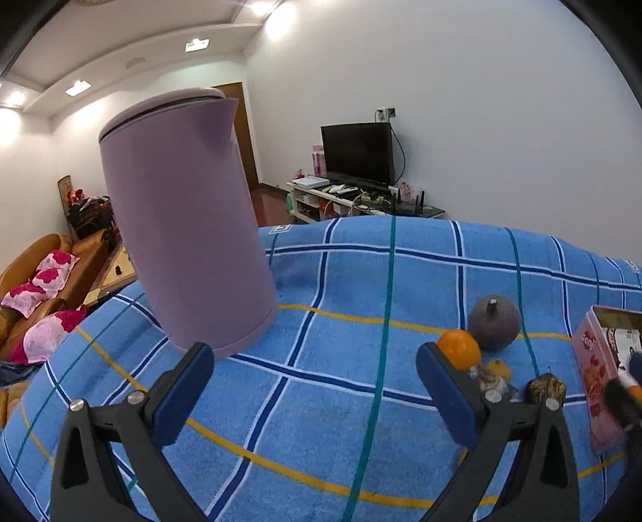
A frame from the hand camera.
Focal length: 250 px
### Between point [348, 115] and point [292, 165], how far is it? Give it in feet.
The distance from point [292, 165] to point [348, 115] is 4.4 feet.

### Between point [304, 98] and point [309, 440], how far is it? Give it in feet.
The distance from point [309, 440] to point [304, 98] is 9.2 feet.

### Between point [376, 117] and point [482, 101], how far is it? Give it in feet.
The distance from point [482, 101] to point [376, 117] is 2.7 feet.

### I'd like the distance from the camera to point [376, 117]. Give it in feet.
The camera's distance to point [376, 117] comes out to 4.8 feet.

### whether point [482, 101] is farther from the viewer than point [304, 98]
no

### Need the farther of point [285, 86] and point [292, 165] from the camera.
Measured from the camera, the farther of point [285, 86] and point [292, 165] is point [292, 165].

